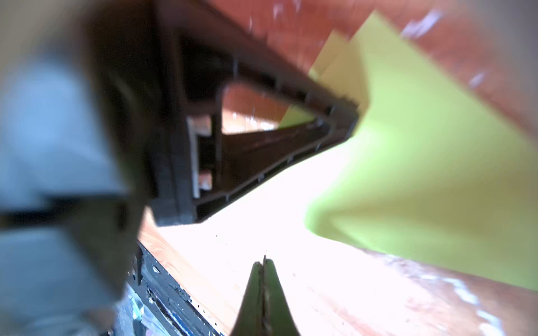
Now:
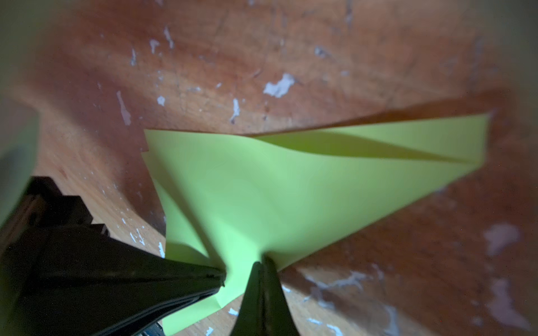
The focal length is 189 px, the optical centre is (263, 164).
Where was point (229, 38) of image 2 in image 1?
out of view
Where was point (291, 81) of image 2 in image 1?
[439, 16]
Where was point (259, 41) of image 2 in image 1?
out of view
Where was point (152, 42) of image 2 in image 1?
[276, 6]
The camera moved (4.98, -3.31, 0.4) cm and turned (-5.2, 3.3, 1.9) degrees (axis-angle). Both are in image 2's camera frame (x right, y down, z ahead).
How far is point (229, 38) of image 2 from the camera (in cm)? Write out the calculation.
Same point in image 1: out of view, so can't triangulate
Depth ≈ 6.9 cm
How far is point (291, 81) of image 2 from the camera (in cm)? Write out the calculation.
Same point in image 1: (439, 16)
Lens distortion: small, but non-square pixels can throw off triangulation
Depth ≈ 6.4 cm
